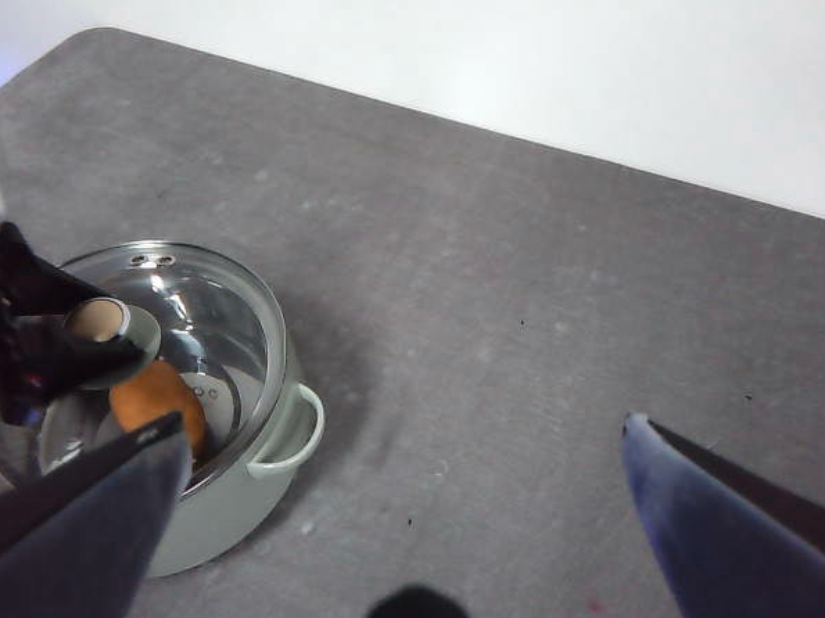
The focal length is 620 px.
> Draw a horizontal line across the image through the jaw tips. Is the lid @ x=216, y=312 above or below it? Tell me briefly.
In the image, the lid @ x=216, y=312 is above the jaw tips.
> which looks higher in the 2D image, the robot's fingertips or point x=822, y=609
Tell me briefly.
In the 2D image, the robot's fingertips appear higher than point x=822, y=609.
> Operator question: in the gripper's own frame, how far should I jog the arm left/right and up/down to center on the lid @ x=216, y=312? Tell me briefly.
Move 16.3 cm to the left and 12.7 cm down.
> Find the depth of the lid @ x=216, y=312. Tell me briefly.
It's about 53.8 cm away.
